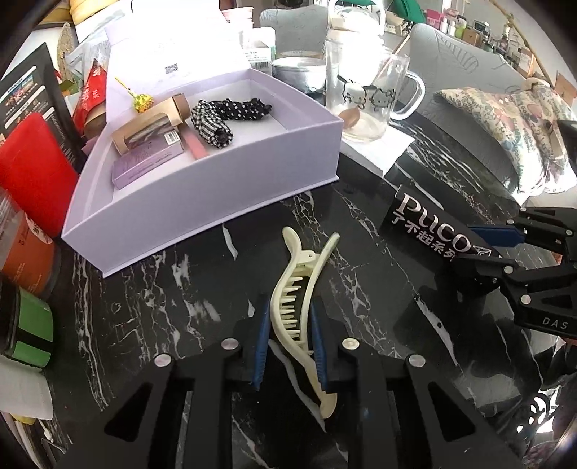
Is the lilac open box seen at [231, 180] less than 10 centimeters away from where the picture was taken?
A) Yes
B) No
B)
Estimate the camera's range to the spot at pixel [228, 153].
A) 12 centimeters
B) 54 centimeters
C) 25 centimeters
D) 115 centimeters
A)
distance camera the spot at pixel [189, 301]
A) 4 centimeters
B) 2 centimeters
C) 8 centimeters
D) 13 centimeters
D)
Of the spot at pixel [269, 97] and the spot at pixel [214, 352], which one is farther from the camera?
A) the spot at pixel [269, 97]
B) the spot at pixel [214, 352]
A)
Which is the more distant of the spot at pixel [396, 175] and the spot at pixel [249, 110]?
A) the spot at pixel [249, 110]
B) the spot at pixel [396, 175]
A)
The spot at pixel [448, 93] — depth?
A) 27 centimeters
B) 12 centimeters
A)
